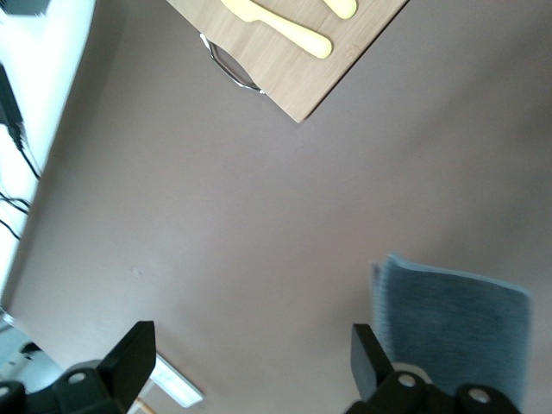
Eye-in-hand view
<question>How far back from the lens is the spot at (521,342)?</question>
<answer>15.9 centimeters</answer>
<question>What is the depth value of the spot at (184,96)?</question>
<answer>49.1 centimeters</answer>
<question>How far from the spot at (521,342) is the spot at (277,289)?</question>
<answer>45.8 centimeters</answer>
